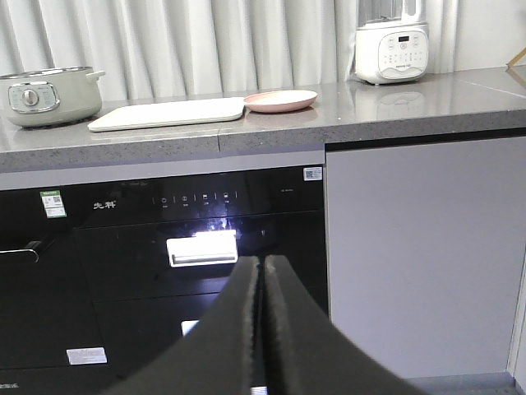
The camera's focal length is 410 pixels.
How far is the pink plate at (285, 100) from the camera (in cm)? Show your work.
Real size: about 17.4 cm
Edge pixels: (245, 104), (315, 98)
Size in pixels = sqrt((315 - 245)^2 + (104 - 98)^2) = 70 px
Depth = focal length * real size / size in pixels = 410 * 17.4 / 70 = 101.9 cm
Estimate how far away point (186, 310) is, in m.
1.046
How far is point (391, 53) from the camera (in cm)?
120.6
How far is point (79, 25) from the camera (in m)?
1.423
